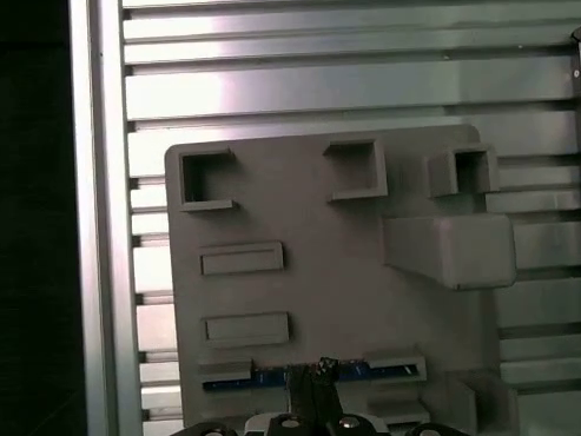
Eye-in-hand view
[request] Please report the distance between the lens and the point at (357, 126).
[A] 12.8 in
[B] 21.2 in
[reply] A
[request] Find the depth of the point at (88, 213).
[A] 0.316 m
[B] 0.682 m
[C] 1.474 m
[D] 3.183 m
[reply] A
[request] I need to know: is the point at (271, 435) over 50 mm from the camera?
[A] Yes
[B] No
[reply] A
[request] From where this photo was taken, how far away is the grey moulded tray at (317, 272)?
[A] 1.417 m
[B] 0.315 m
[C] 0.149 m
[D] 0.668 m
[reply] B
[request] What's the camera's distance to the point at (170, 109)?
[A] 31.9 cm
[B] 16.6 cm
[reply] A
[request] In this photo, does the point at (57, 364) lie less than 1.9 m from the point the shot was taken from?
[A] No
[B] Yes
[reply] B
